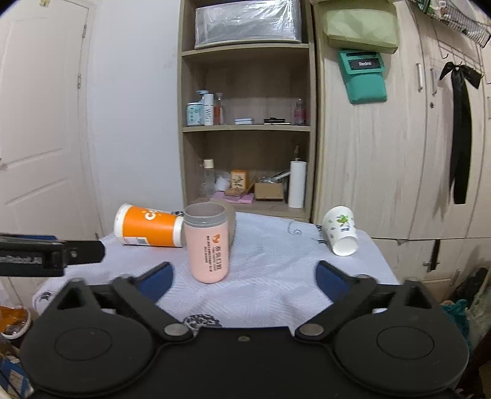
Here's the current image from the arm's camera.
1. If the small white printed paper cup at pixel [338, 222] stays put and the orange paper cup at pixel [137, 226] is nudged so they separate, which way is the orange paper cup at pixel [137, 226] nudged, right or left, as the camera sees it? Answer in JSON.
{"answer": "left"}
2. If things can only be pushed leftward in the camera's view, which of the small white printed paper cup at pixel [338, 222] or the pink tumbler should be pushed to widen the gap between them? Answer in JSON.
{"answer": "the pink tumbler"}
